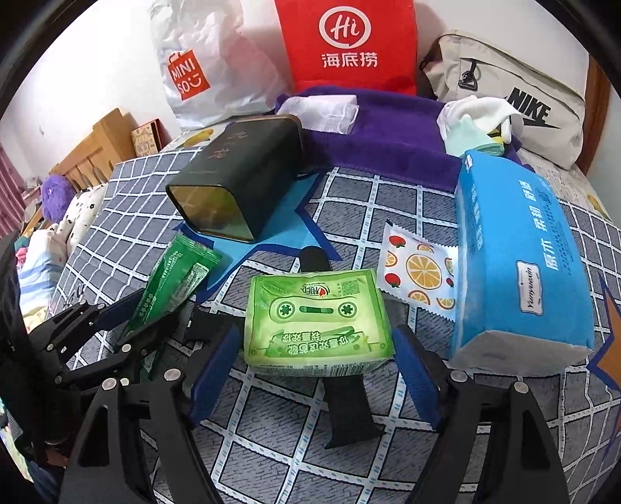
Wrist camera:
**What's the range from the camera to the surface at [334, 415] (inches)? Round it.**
I'd say 4 in.

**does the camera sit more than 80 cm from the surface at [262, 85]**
no

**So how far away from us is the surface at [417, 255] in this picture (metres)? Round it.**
Looks like 0.16 m.

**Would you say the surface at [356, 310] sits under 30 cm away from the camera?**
yes

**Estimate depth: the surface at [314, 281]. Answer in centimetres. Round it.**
It's 13 cm away.

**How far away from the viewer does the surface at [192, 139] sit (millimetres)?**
Somewhere near 367 mm.

